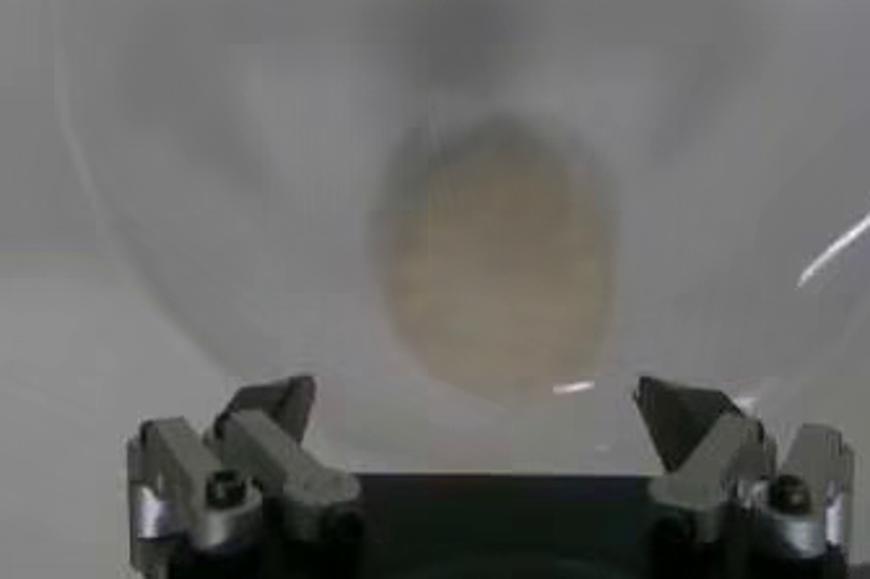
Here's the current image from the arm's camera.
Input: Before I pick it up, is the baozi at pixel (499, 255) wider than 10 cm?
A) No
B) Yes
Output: A
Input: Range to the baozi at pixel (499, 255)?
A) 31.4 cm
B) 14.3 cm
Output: A
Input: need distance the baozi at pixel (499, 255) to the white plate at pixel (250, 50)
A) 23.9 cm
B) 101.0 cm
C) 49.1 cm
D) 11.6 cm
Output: D
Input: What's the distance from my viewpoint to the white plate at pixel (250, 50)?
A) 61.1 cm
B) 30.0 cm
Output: B
